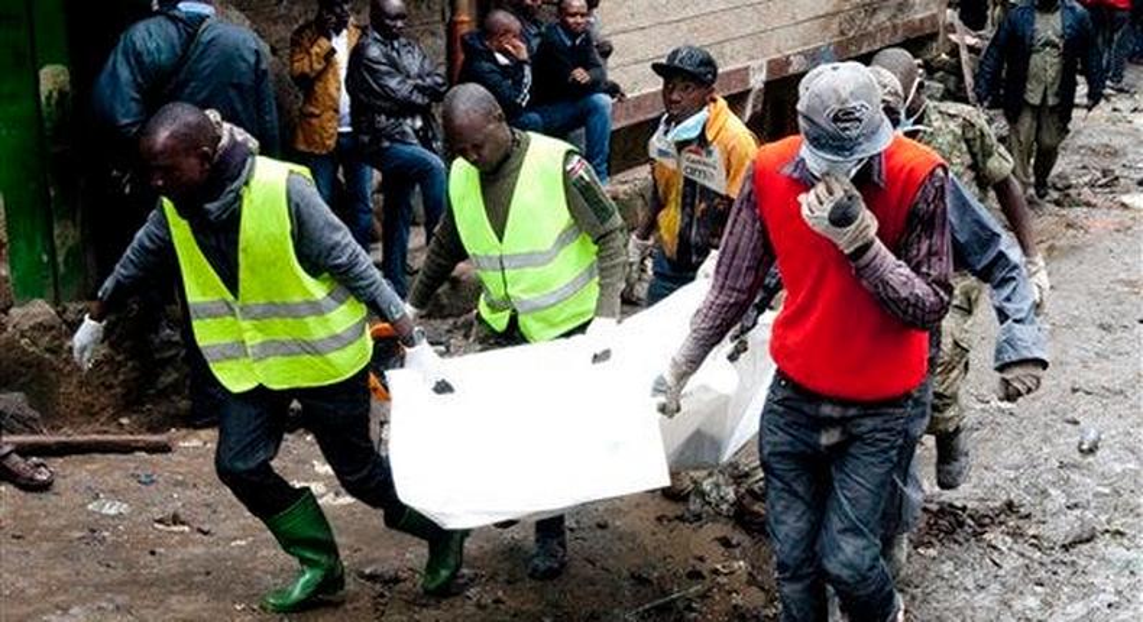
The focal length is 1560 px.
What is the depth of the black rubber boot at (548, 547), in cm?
498.0
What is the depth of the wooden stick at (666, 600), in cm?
495.7
